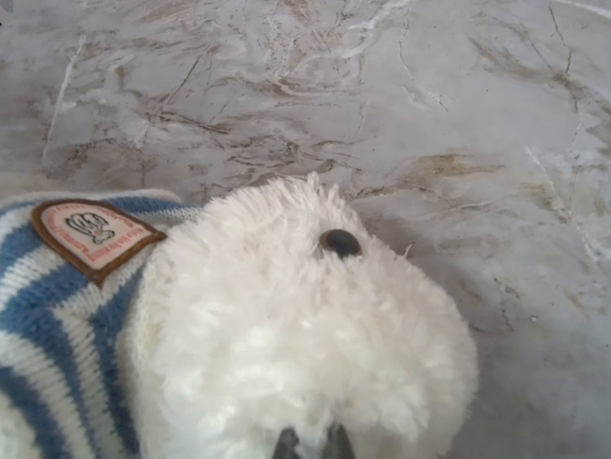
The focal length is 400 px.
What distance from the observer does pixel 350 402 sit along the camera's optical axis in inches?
3.68

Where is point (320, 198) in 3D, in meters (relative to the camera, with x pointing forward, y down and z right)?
(0.148, -0.011, 0.005)

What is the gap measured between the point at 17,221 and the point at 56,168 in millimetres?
257

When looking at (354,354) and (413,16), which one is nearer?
(354,354)

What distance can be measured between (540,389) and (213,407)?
166mm

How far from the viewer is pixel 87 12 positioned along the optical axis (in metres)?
0.512

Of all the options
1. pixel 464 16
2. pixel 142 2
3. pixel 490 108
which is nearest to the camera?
pixel 490 108

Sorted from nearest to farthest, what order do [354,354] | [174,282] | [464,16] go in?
[354,354] → [174,282] → [464,16]

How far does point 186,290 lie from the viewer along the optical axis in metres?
0.123

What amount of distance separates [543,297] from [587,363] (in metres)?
0.035

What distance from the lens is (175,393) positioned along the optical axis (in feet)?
0.341

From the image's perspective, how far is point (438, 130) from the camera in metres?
0.295

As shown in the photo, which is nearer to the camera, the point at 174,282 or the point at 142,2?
the point at 174,282

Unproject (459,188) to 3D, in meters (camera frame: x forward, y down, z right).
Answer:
(0.262, -0.025, 0.102)

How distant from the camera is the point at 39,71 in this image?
0.448m

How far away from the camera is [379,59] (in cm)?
35.5

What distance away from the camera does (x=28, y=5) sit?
23.81 inches

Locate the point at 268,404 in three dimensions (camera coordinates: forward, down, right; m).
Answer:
(0.094, 0.038, -0.009)

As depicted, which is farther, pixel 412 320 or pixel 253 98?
pixel 253 98

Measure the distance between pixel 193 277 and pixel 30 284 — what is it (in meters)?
0.042

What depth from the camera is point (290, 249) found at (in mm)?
128

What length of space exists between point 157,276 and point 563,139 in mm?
274

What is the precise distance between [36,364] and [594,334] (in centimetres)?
23.4
